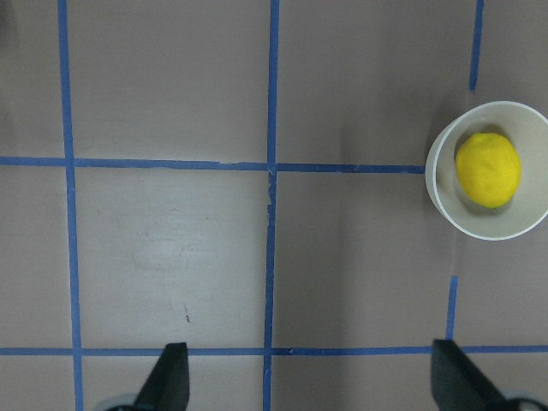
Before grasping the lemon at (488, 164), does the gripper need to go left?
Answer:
no
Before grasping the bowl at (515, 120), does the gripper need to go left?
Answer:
no
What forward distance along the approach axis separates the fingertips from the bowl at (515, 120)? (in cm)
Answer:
about 30.5 centimeters
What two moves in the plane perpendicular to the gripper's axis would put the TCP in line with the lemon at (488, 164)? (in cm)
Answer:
22.4 centimeters right, then 7.2 centimeters up
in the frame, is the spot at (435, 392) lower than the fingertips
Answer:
yes
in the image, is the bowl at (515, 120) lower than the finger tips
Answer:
no
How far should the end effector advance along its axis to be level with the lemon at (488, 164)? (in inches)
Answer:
about 11.7 inches
